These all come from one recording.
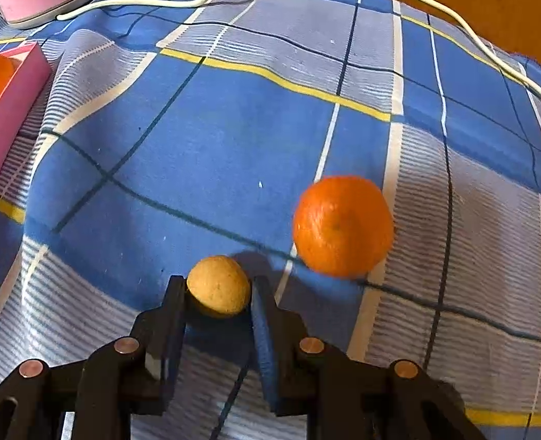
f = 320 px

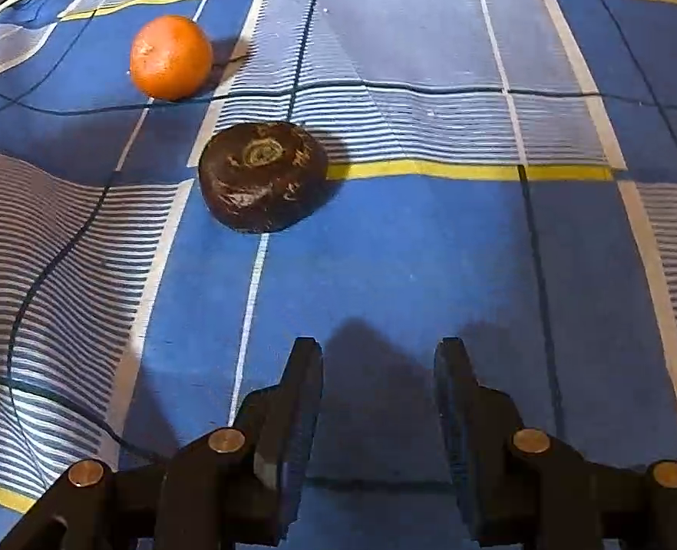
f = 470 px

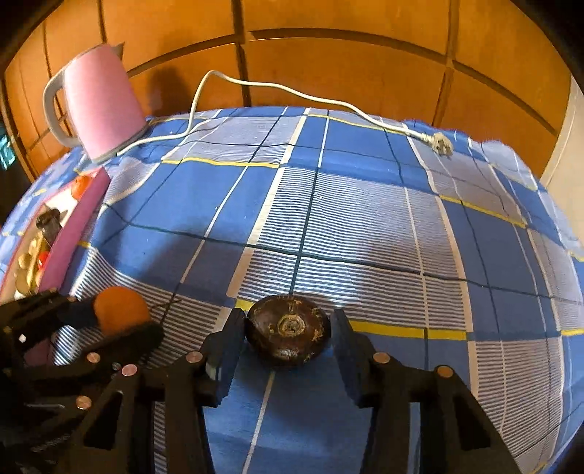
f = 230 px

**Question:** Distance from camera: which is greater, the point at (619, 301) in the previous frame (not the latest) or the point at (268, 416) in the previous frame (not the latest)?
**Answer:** point at (619, 301) in the previous frame (not the latest)

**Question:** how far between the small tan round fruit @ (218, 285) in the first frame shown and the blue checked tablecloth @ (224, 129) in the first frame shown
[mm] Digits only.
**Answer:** 93

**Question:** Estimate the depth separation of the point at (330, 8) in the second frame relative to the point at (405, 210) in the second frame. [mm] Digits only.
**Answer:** 68

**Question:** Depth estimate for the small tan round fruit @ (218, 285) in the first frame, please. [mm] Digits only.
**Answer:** 108

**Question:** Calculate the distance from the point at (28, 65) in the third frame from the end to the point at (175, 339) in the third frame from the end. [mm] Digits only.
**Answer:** 202

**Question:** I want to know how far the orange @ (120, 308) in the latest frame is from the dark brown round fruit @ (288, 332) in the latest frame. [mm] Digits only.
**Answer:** 96

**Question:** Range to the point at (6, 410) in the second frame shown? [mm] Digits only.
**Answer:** 115

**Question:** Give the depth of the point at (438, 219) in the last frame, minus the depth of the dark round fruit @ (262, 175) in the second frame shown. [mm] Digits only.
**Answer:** 28

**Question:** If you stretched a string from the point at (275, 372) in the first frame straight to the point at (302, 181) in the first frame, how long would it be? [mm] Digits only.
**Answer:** 101

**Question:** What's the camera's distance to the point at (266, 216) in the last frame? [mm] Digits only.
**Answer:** 183

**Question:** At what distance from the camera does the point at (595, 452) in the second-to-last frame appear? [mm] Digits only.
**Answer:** 110

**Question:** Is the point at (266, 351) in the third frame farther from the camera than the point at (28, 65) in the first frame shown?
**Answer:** No.

